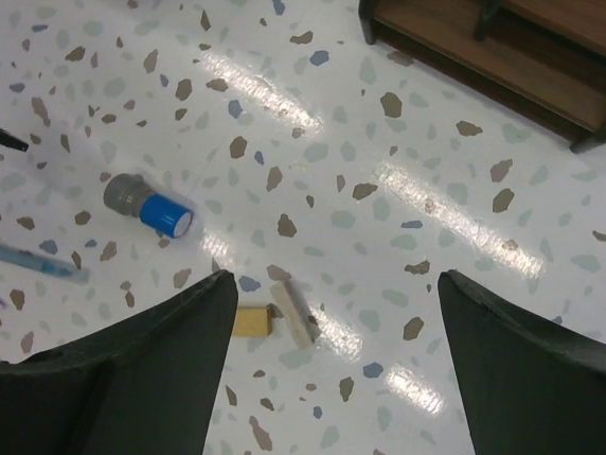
Operator: To end up at the brown organiser seen at <528, 37>, should the tan eraser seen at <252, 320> be nudged left or right?
Robot: Right.
Operator: The brown organiser seen at <528, 37> is the goal: which vertical direction on screen gets the tan eraser there?
Robot: Up.
